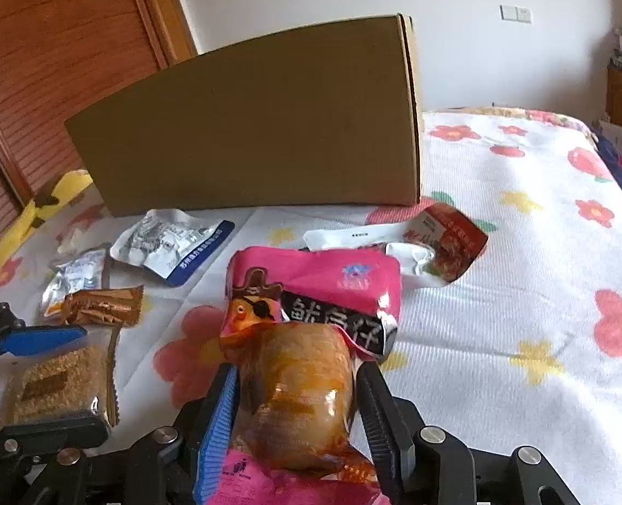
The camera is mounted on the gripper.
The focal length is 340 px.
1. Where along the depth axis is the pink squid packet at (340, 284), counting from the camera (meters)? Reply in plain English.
In this image, the depth of the pink squid packet at (340, 284) is roughly 0.110 meters.
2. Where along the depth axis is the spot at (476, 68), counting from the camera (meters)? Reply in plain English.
In this image, the depth of the spot at (476, 68) is roughly 1.506 meters.
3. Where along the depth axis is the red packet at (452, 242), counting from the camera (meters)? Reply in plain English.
In this image, the depth of the red packet at (452, 242) is roughly 0.158 meters.
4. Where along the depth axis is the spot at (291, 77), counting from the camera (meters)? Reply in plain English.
In this image, the depth of the spot at (291, 77) is roughly 0.174 meters.
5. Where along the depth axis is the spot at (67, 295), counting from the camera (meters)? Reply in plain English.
In this image, the depth of the spot at (67, 295) is roughly 0.198 meters.
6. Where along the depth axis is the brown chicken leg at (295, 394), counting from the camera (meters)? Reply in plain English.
In this image, the depth of the brown chicken leg at (295, 394) is roughly 0.079 meters.
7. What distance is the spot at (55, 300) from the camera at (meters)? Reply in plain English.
The spot at (55, 300) sits 0.197 meters from the camera.
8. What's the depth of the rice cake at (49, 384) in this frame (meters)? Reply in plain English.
The range from the camera to the rice cake at (49, 384) is 0.118 meters.
